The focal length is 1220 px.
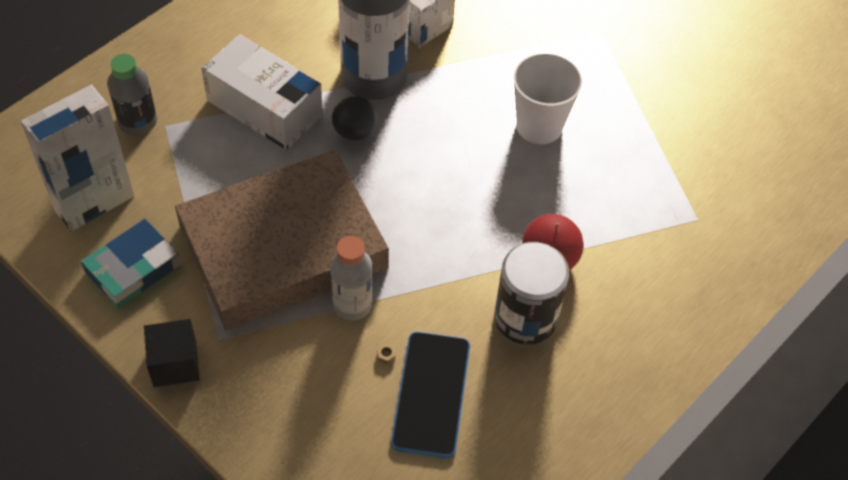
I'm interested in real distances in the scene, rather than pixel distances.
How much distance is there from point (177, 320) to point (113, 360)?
0.084m

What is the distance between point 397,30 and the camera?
1.501 metres

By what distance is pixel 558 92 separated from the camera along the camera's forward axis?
1560 millimetres

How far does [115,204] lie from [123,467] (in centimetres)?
81.3

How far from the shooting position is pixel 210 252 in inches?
55.17

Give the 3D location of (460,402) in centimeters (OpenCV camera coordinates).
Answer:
(4.0, 18.0, 134.8)

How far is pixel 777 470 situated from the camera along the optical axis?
7.165 feet

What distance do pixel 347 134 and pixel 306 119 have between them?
60mm

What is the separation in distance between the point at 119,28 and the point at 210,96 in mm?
1250

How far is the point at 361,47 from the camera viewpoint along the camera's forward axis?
1.514m

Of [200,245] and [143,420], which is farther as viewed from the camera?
[143,420]

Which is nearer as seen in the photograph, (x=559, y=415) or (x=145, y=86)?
(x=559, y=415)

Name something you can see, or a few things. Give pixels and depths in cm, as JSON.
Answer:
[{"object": "bottle", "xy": [131, 96], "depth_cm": 148.7}, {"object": "phone", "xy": [431, 395], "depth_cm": 135.2}]

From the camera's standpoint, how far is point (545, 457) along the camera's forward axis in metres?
1.324

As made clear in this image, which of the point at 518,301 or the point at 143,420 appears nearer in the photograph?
the point at 518,301

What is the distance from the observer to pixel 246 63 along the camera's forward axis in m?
1.536

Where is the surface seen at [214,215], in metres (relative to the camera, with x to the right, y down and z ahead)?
(-0.246, -0.029, 1.430)

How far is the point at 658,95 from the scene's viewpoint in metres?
1.614
